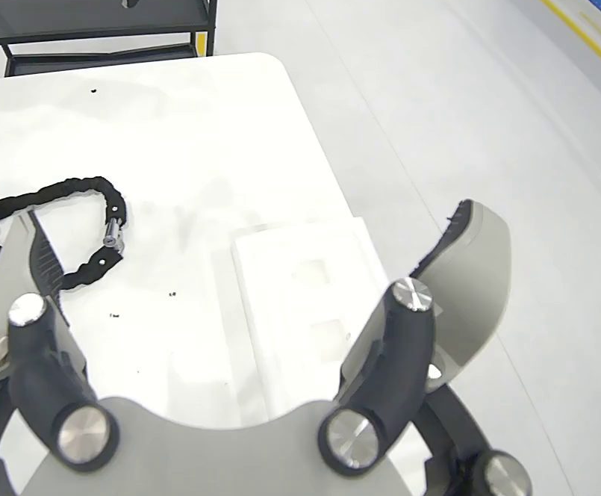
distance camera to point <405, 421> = 3 in
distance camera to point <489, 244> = 4 in
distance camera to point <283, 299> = 20 in
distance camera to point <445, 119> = 61 in
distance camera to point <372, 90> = 60 in
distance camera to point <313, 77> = 58 in
